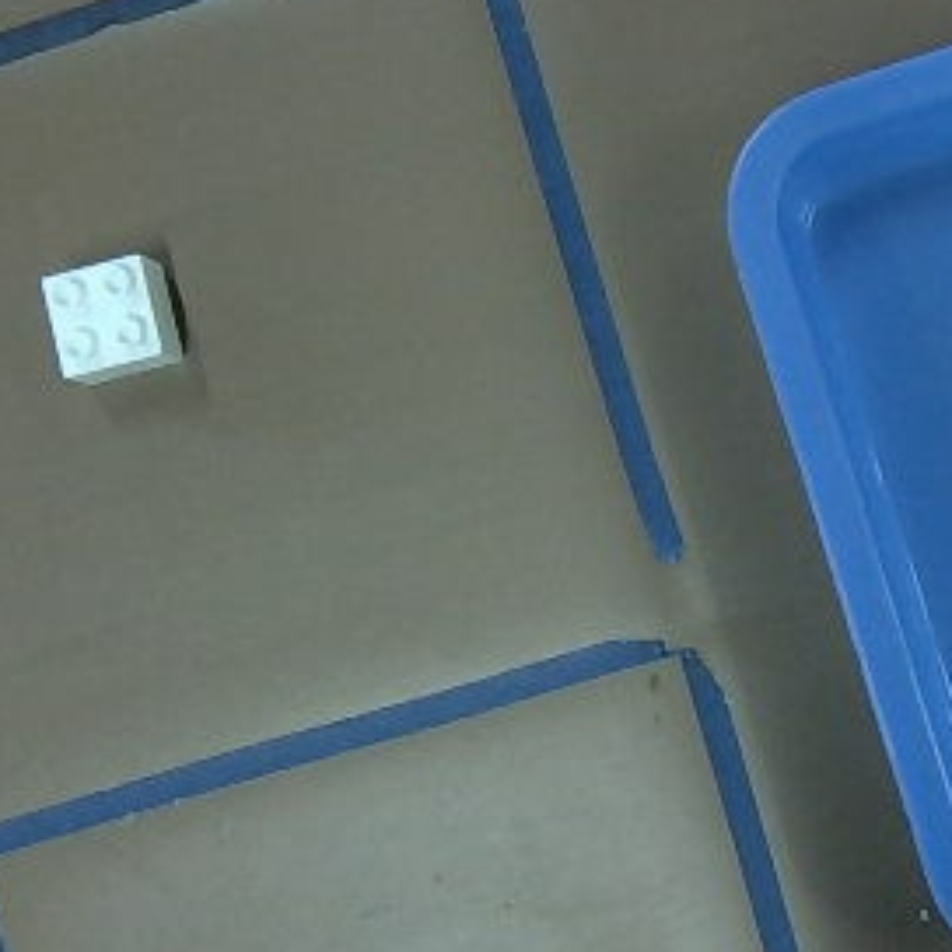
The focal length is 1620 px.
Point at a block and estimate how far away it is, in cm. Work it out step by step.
Position in the image: (113, 323)
Edges: (54, 332), (170, 305)
Size in pixels = sqrt((170 - 54)**2 + (332 - 305)**2) = 119 px
Physical size ~ 3.6 cm
Depth = focal length * physical size / size in pixels = 1620 * 3.6 / 119 = 49.0 cm
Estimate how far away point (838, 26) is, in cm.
50.2
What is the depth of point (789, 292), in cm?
47.0
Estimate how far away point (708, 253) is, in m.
0.503
